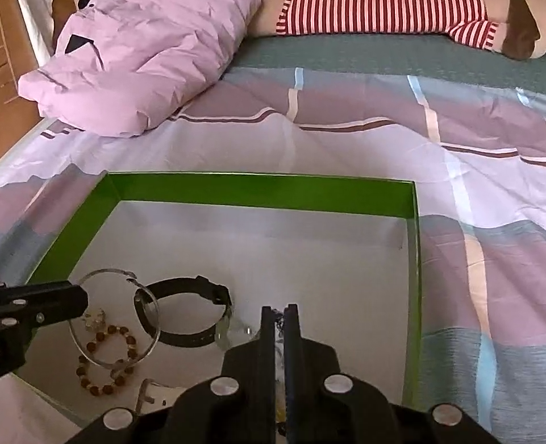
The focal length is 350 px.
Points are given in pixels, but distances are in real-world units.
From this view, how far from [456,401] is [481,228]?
0.165m

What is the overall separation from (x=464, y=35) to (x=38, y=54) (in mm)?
968

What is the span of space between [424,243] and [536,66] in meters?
0.669

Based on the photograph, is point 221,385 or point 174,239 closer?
point 221,385

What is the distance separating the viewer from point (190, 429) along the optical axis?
61 mm

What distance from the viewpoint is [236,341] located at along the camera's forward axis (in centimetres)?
24.4

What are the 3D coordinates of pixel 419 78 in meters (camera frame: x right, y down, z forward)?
(0.240, -0.237, 0.507)

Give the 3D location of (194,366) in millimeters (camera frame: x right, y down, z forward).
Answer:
(-57, 104, 233)

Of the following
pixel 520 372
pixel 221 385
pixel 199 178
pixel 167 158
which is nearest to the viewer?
pixel 221 385

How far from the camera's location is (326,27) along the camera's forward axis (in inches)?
30.14

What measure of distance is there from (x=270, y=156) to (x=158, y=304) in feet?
0.717

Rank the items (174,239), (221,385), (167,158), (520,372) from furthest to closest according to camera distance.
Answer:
(167,158)
(174,239)
(520,372)
(221,385)

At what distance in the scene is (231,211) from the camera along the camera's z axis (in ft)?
0.969

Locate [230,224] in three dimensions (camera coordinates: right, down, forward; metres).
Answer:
(-0.037, 0.002, 0.307)

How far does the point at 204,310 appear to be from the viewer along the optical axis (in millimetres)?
268

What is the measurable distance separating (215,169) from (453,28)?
699 mm

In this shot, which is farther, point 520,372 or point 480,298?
point 480,298

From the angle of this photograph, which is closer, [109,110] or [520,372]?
[520,372]

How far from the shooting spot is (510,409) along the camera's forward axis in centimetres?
16.6

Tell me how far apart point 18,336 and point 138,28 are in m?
0.567

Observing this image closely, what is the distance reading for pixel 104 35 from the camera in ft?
1.637

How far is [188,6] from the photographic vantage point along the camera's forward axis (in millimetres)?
582

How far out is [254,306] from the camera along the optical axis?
26.4 centimetres
